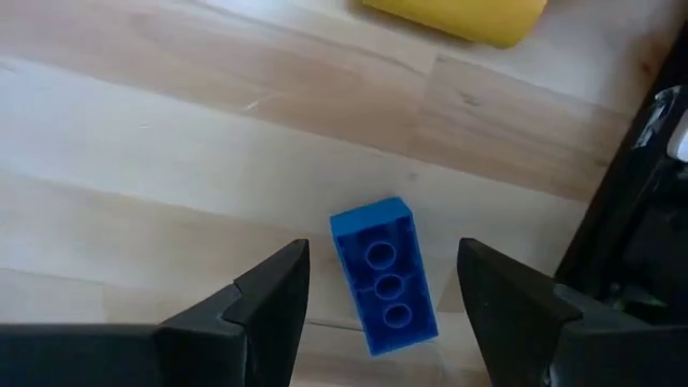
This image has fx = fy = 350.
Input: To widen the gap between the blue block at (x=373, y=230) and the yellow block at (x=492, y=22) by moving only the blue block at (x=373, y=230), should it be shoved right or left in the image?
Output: Left
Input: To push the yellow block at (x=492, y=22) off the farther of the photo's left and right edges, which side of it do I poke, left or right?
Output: Right
